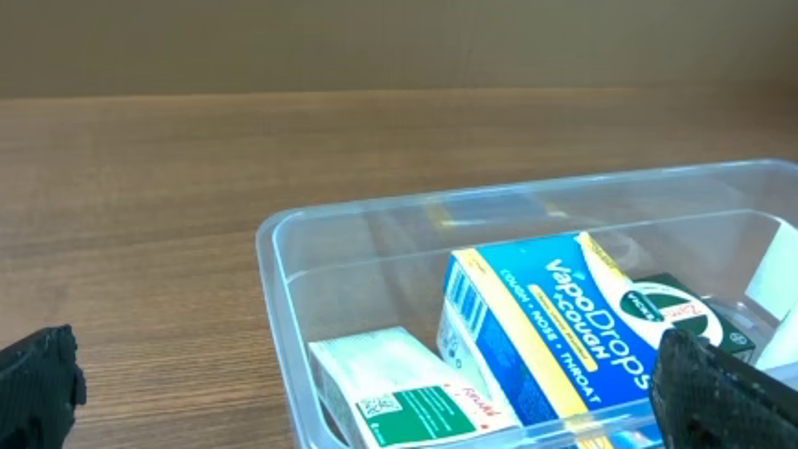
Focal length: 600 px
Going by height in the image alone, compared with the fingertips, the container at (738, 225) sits higher.
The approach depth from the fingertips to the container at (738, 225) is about 0.23 m.
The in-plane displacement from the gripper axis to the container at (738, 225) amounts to 0.22 m right and 0.13 m down.
